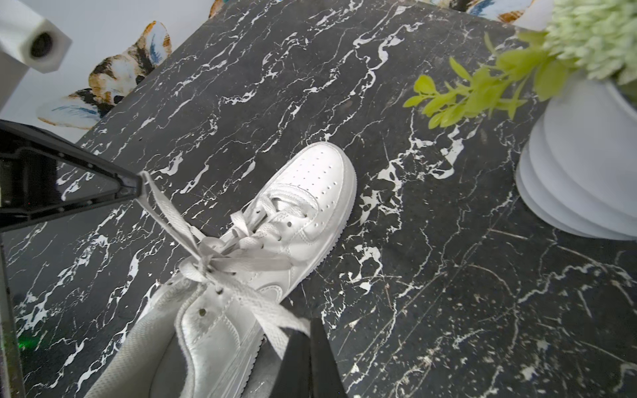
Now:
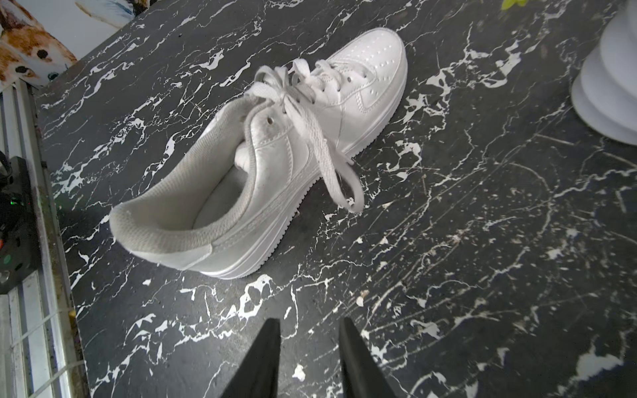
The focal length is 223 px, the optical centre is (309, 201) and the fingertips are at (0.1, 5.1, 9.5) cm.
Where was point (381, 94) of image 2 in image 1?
[327, 221]
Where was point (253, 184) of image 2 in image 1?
[193, 381]
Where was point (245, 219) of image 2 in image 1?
out of view
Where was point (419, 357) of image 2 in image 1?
out of view
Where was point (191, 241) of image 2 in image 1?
out of view
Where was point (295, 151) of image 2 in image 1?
[238, 323]
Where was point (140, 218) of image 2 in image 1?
out of view
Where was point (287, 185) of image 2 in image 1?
[237, 353]
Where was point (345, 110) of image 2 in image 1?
[291, 251]
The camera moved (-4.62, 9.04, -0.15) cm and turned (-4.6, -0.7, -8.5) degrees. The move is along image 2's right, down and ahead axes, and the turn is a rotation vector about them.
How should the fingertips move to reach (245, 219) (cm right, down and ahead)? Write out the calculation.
Same point in image 1: out of view, so can't triangulate
Estimated depth ~ 15.1 cm
Right of the camera = (x - centre x) * depth / focal length = (245 - 309) * 15.1 / 223 = -4.3 cm
Down from the camera = (y - centre y) * depth / focal length = (219 - 201) * 15.1 / 223 = 1.2 cm
Offset = (right, down, depth) - fingertips = (-4.3, 1.2, 15.1) - (0.1, 5.1, 9.5) = (-4.4, -3.9, 5.6) cm
Would closing now pinch that exact spot? no
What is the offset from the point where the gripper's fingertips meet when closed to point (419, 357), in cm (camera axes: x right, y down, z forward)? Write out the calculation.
Same point in image 1: out of view, so can't triangulate
Estimated depth ~ 17.2 cm
Right of the camera ~ 8.5 cm
Down from the camera ~ 11.2 cm
Offset = (right, down, depth) - fingertips = (8.5, 11.2, 17.2) - (0.1, 5.1, 9.5) = (8.4, 6.1, 7.7) cm
Would closing now pinch that exact spot? no
